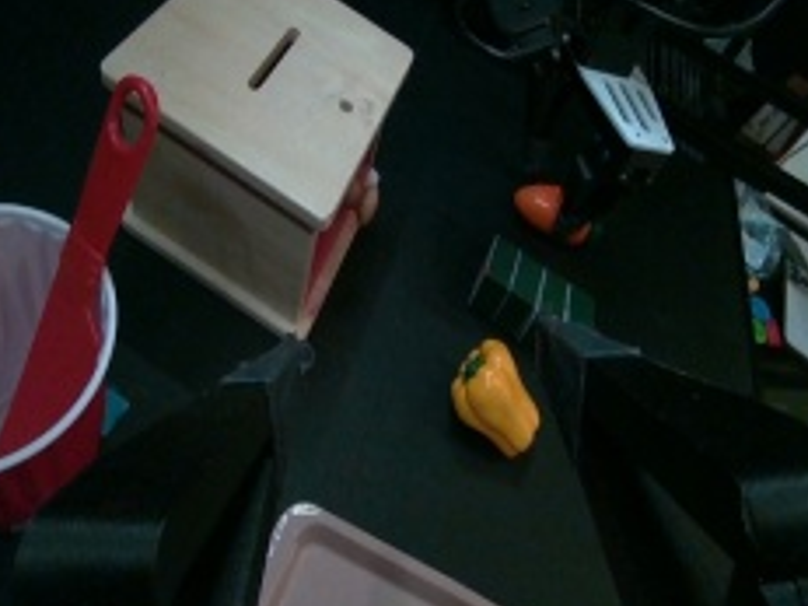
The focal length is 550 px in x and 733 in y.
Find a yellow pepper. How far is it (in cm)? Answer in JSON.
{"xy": [491, 394], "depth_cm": 38.2}
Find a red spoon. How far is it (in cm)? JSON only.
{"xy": [64, 352], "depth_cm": 25.7}
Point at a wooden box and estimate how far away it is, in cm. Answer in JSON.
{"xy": [274, 96], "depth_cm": 36.1}
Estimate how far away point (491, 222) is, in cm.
51.6
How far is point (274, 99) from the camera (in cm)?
36.0
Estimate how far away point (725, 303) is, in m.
0.573
